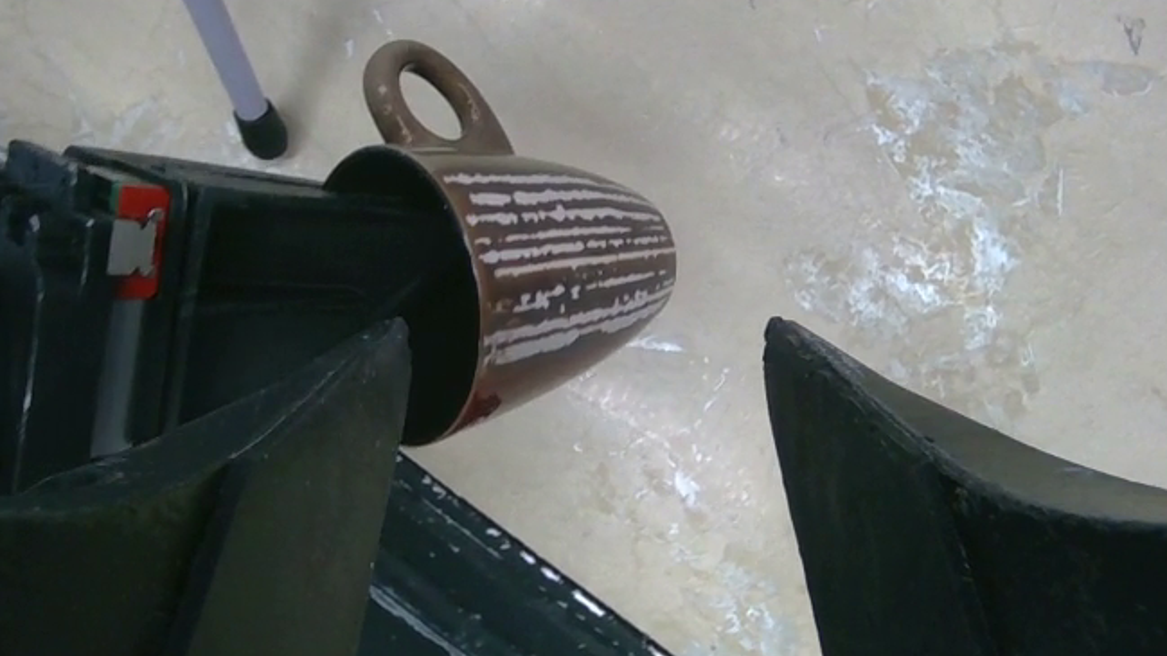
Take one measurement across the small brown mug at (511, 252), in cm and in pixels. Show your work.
Actual size ~ 8.7 cm
Endpoints: (456, 67), (552, 387)
Size in the image = sqrt((552 - 456)**2 + (387 - 67)**2) = 334 px
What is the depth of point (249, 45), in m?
0.360
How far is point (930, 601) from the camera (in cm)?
7.7
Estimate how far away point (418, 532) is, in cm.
37.9
